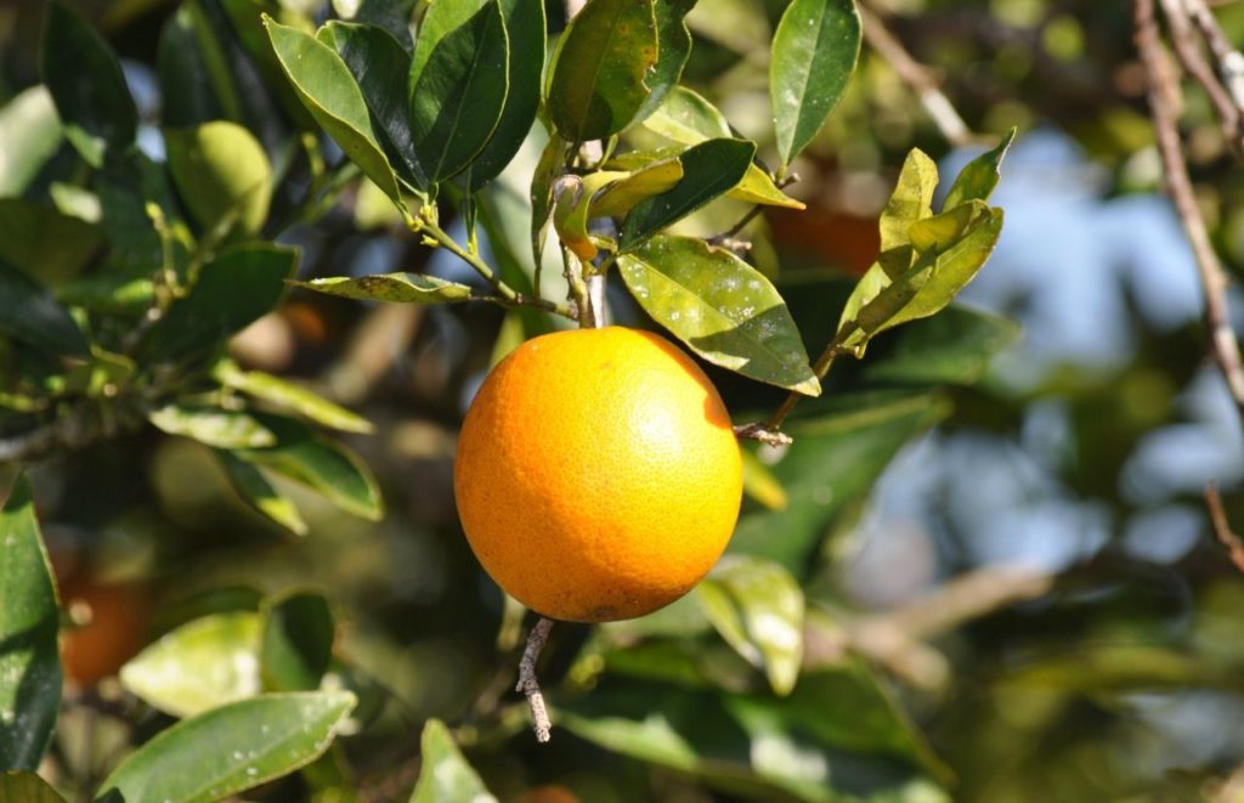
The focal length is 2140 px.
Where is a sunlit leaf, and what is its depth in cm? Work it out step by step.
Pixel: (718, 309)
Edge pixels: (635, 252), (818, 383)
Apparent span = √((818 - 635)² + (383 - 252)²) = 225 px
Real span ≈ 5.5 cm
Depth = focal length × real span / apparent span = 2140 × 5.5 / 225 = 52.3 cm
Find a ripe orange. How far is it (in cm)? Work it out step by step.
Pixel: (599, 474)
Edge pixels: (591, 621), (609, 327)
Apparent span = √((609 - 591)² + (621 - 327)²) = 295 px
Real span ≈ 6.9 cm
Depth = focal length × real span / apparent span = 2140 × 6.9 / 295 = 50.1 cm
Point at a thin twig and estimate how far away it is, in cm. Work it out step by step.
Pixel: (532, 682)
Edge pixels: (537, 741), (539, 617)
Apparent span = √((539 - 537)² + (741 - 617)²) = 124 px
Real span ≈ 2.9 cm
Depth = focal length × real span / apparent span = 2140 × 2.9 / 124 = 50.0 cm
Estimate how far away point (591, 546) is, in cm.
49.4
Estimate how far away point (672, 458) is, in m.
0.497
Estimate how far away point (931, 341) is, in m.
0.695
